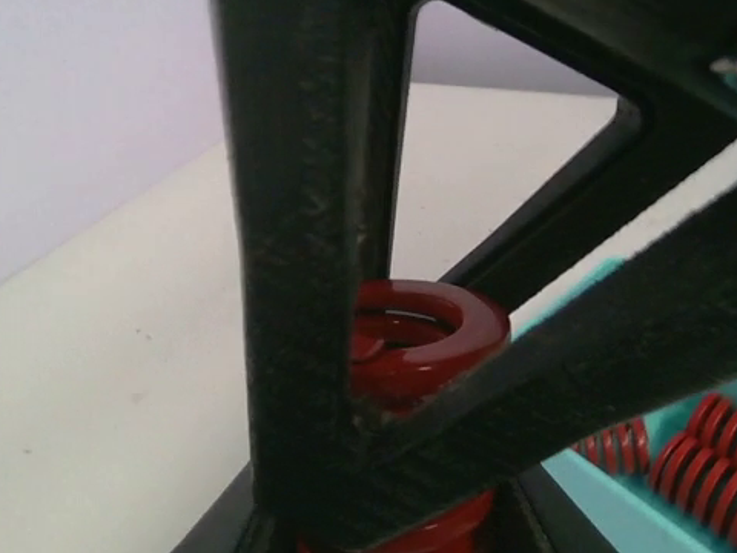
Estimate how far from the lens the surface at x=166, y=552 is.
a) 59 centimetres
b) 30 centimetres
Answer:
b) 30 centimetres
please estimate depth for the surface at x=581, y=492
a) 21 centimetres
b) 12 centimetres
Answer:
a) 21 centimetres
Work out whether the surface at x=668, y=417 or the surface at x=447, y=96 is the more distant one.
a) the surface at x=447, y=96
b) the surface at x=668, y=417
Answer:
a) the surface at x=447, y=96
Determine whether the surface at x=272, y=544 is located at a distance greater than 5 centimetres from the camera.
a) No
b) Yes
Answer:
b) Yes
